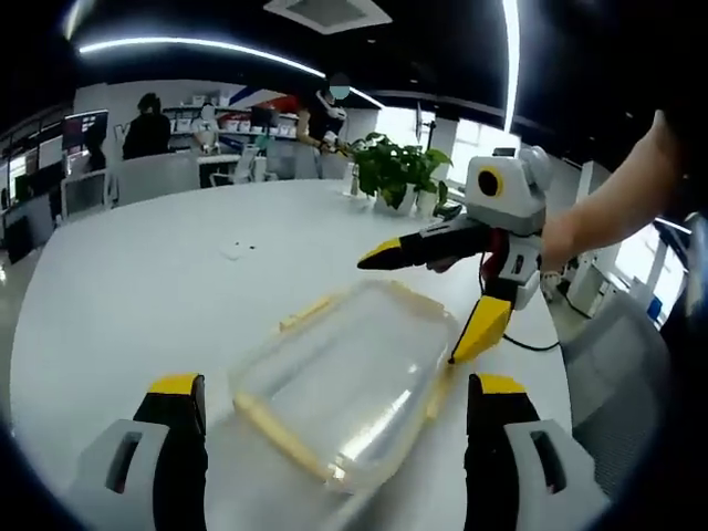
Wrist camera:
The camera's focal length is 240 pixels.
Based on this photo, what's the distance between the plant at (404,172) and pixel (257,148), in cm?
~248.5 cm
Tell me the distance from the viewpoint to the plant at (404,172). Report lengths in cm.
Approximately 68.5 cm.
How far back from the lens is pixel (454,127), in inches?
175.0 in or so.
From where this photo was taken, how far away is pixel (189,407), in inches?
Around 2.5 in.
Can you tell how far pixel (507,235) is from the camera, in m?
Estimated at 0.173 m.
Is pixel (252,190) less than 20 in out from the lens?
no
